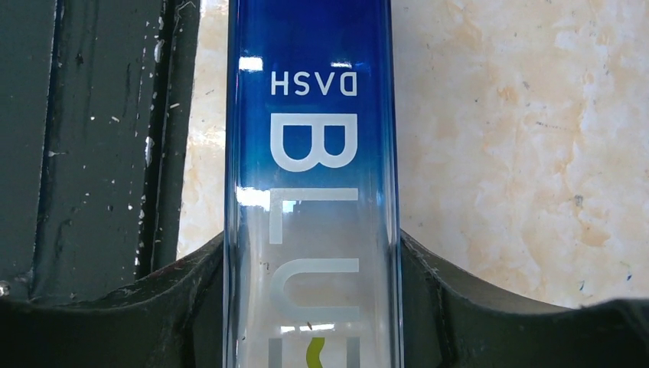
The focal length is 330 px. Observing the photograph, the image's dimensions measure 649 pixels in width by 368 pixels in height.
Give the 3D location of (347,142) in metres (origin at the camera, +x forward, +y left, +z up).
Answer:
(0.112, -0.008, 0.015)

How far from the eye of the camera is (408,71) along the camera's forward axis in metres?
0.218

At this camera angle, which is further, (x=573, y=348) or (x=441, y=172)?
(x=441, y=172)

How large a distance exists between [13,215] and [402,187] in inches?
9.49

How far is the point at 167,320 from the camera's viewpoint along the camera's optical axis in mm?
69

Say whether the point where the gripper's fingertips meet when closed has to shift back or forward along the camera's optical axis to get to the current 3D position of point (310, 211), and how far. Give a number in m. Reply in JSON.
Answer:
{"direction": "back", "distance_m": 0.040}

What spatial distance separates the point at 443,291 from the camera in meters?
0.078

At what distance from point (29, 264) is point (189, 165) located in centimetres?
11.3

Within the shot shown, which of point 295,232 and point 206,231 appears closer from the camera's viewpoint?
point 295,232

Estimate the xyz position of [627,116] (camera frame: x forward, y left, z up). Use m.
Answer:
(0.225, -0.208, 0.048)

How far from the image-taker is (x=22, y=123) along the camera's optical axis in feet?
0.652

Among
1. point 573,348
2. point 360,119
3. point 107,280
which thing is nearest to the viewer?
point 573,348

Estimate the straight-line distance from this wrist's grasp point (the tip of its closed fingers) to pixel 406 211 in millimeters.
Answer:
90

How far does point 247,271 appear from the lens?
0.107m

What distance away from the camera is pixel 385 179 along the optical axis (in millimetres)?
112

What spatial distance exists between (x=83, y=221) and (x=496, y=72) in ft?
0.934

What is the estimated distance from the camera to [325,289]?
4.23 inches

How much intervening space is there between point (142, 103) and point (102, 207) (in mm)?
70

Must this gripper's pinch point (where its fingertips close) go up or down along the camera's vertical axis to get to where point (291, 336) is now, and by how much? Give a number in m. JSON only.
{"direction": "down", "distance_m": 0.027}

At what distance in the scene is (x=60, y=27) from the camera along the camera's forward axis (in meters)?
0.204

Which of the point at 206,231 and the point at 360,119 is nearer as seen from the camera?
the point at 360,119

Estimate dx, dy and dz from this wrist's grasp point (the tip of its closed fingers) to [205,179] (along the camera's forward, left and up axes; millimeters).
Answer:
(63, 73, 25)

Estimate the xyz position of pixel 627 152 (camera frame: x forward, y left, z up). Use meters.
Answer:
(0.225, -0.208, 0.023)

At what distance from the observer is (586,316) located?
0.040 metres

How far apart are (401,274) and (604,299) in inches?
8.10

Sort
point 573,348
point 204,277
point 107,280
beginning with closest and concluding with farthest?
point 573,348 → point 204,277 → point 107,280

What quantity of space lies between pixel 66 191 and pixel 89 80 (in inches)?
2.80
